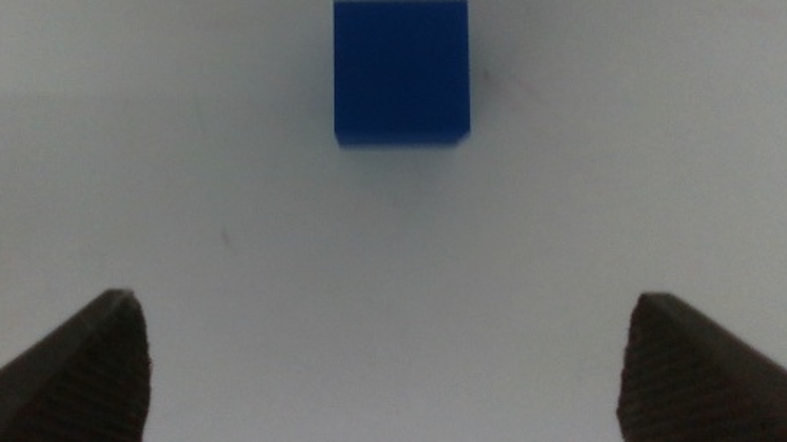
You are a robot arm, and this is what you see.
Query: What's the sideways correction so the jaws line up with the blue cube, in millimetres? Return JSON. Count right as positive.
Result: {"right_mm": 15}
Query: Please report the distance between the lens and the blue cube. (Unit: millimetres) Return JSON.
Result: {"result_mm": 293}
